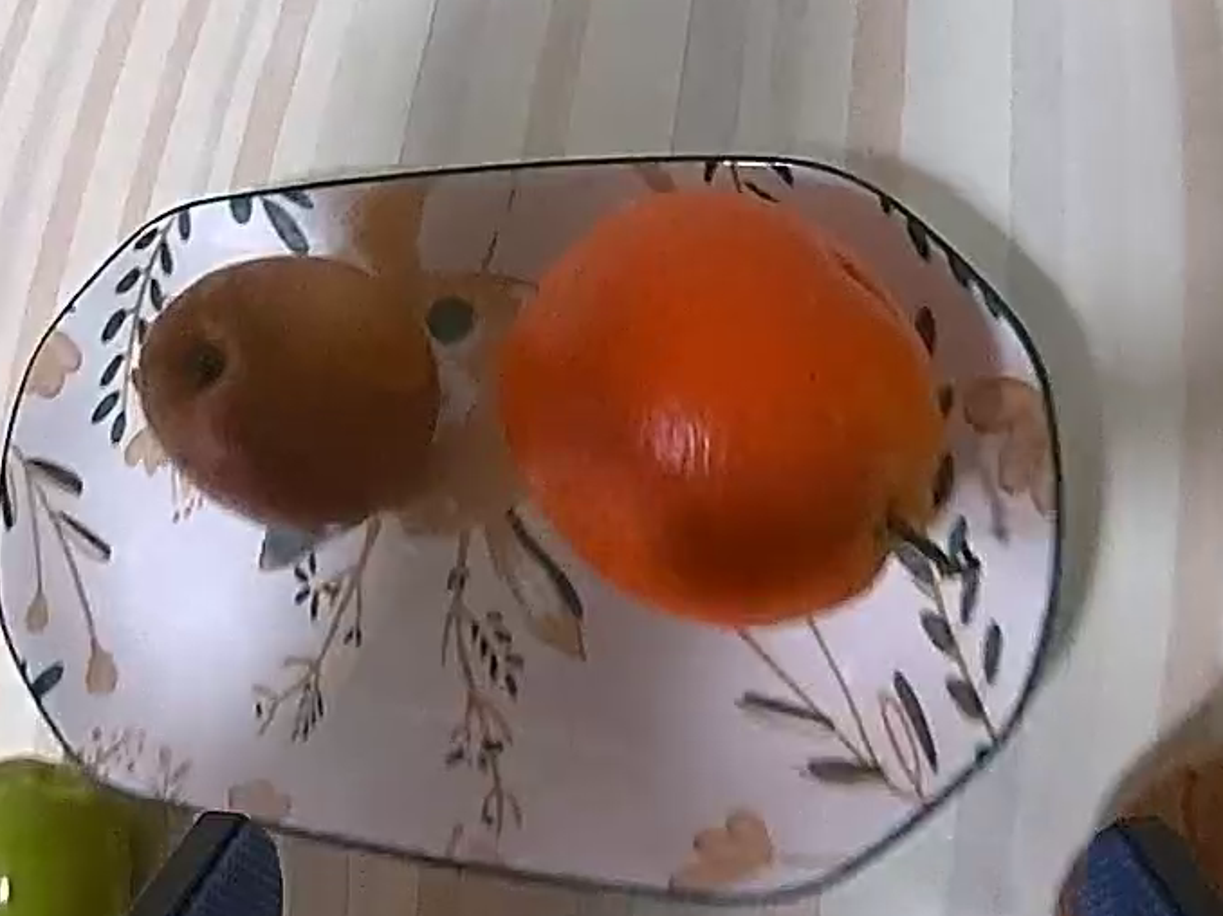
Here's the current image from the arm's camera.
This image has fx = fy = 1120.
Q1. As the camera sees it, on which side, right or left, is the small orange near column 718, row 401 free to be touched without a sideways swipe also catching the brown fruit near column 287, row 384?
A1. right

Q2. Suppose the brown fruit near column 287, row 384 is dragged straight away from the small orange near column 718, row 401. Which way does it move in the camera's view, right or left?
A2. left

